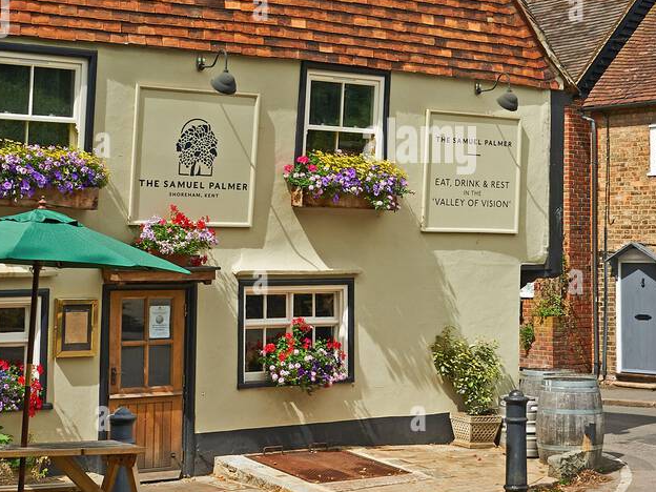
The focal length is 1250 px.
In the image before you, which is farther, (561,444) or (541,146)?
(541,146)

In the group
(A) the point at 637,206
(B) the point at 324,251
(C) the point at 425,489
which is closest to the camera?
(C) the point at 425,489

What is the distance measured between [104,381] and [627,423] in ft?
33.3

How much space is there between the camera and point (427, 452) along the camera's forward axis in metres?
15.7

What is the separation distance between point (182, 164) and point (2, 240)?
5101 millimetres

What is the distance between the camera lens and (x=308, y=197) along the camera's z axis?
49.5 ft

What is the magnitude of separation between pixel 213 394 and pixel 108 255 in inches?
206

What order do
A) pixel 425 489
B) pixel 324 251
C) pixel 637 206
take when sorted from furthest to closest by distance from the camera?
pixel 637 206, pixel 324 251, pixel 425 489

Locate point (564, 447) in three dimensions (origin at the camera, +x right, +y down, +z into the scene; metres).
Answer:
(2.72, 2.32, 14.36)

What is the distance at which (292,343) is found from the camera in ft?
49.5

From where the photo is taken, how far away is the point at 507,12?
17.2 metres

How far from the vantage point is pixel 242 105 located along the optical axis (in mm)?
14958

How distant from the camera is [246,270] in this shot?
48.9ft

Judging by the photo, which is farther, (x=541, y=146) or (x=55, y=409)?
(x=541, y=146)

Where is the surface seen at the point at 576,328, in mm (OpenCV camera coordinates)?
(5758, 1917, 28741)

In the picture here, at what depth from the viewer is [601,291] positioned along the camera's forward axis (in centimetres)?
2825

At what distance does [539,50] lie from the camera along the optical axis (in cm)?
1736

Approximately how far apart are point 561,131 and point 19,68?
7.51 m

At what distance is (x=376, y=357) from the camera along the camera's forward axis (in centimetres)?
1597

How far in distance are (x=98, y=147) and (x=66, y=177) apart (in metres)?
0.76

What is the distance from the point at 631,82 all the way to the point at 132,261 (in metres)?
20.3

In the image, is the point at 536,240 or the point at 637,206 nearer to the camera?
the point at 536,240

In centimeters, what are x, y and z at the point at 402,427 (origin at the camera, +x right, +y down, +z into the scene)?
(96, 233, 1617)
